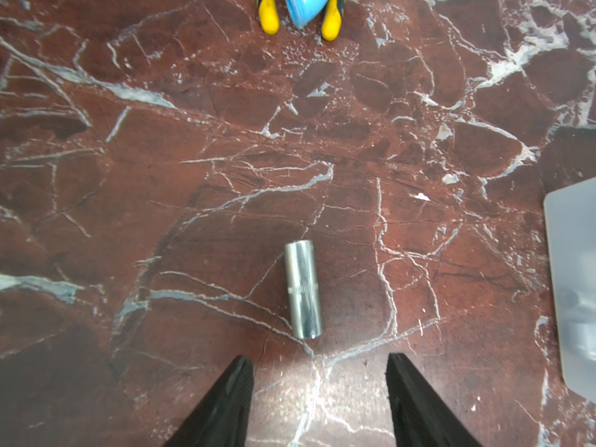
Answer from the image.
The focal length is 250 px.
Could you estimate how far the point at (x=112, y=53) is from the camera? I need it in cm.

About 15.0 cm.

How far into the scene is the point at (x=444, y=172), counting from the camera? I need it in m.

Looks like 0.168 m.

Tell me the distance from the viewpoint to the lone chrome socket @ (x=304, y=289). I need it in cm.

About 13.3 cm.

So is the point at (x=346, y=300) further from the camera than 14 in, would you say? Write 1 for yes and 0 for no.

0

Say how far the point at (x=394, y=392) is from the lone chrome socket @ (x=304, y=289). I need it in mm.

My estimate is 61 mm.

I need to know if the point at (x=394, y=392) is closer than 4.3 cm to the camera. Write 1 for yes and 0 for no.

0

